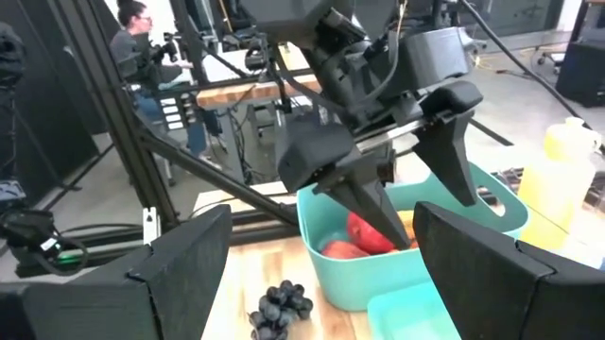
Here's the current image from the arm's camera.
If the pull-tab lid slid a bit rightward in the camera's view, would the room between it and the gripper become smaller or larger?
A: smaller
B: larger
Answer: B: larger
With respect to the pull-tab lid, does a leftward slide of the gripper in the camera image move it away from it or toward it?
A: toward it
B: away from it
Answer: B: away from it
